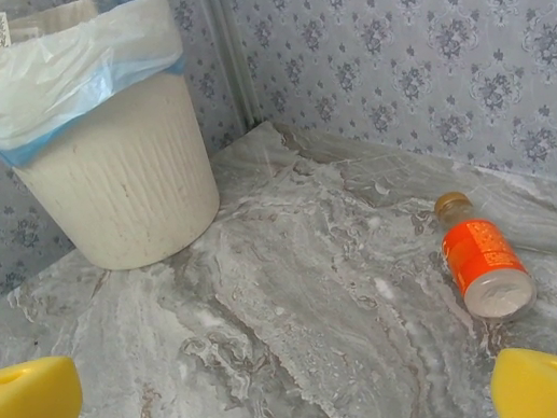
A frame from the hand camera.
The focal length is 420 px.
Input: Determine how far the end effector tips are from the bin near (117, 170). I need it in centimetres. Just the number.
Output: 43.6
Input: How far does the TCP still need to travel forward to reach the level of the orange bottle, in centimetres? Just the number.
Output: 24.1
Input: Lateral shift needed to align the end effector with the orange bottle, in centimetres? Just the number. Count right as positive.
Output: +17.8
